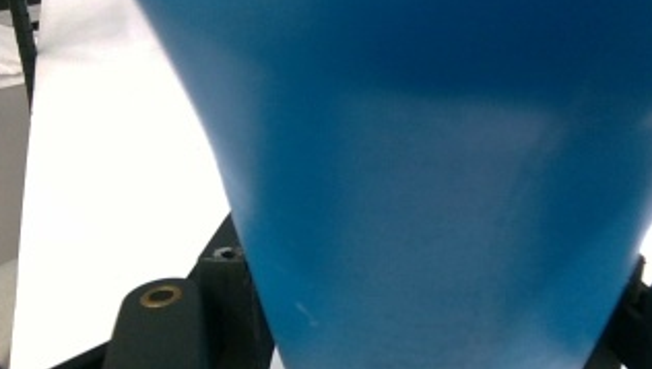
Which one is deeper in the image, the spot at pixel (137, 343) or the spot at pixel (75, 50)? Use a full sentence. Of the pair the spot at pixel (75, 50) and the spot at pixel (137, 343), the one farther out is the spot at pixel (75, 50).
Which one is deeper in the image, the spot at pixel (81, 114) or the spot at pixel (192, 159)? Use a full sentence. Of the pair the spot at pixel (192, 159) and the spot at pixel (81, 114), the one farther out is the spot at pixel (81, 114).
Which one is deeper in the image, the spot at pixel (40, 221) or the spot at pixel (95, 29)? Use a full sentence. Of the pair the spot at pixel (95, 29) and the spot at pixel (40, 221), the one farther out is the spot at pixel (95, 29).
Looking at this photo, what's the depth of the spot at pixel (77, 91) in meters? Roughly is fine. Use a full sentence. Seen from the camera, the spot at pixel (77, 91) lies at a depth of 0.30 meters.
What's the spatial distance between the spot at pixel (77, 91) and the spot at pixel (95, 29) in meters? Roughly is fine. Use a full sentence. The spot at pixel (95, 29) lies at a distance from the spot at pixel (77, 91) of about 0.09 meters.
